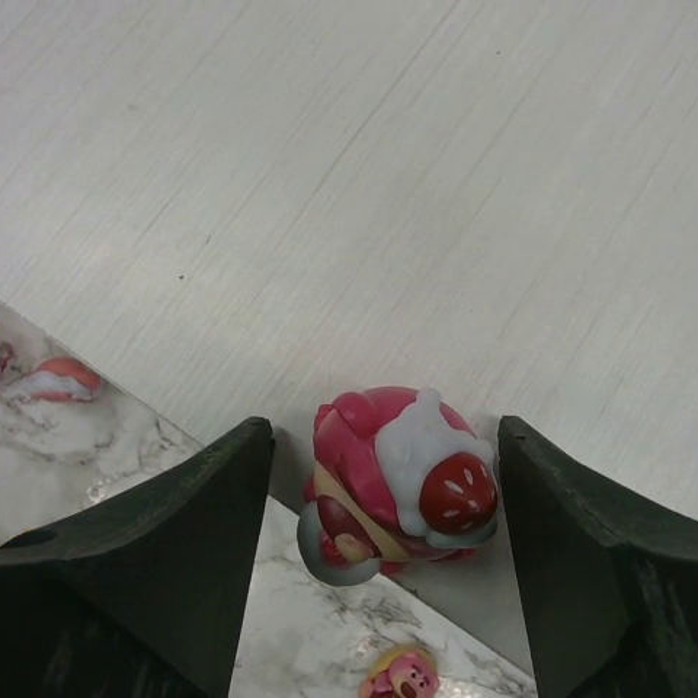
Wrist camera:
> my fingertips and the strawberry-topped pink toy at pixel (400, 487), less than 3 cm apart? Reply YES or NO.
NO
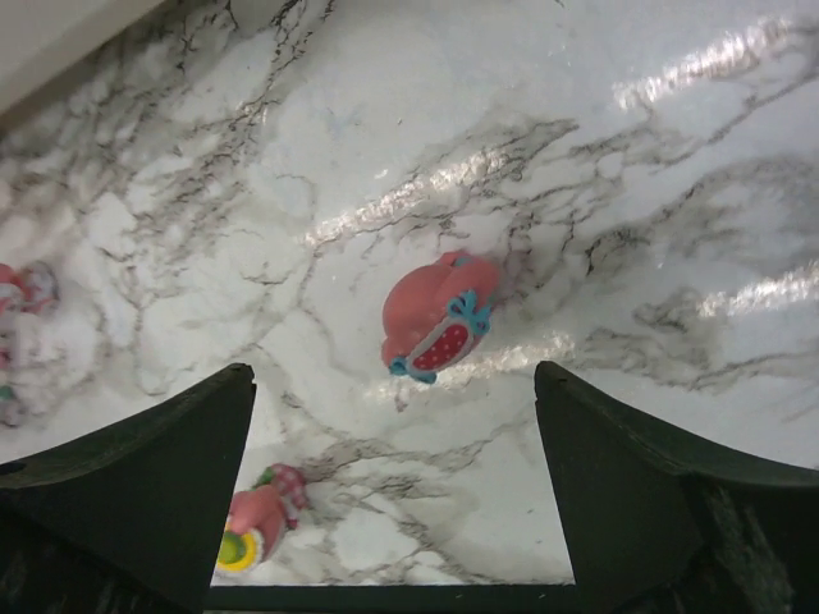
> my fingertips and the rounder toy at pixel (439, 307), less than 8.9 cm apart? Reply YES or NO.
YES
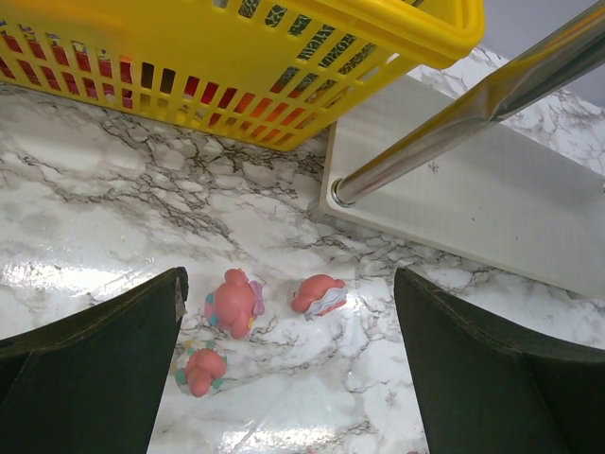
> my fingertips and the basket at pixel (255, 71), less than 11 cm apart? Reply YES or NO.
NO
